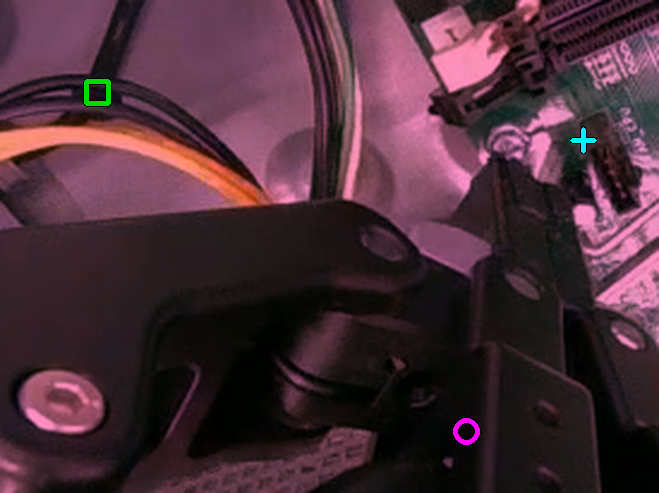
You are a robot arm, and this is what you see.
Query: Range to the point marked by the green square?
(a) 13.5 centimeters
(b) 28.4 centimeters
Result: a
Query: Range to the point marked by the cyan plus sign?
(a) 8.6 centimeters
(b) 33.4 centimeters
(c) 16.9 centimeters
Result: c
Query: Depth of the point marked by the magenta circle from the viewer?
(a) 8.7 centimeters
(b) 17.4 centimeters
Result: a
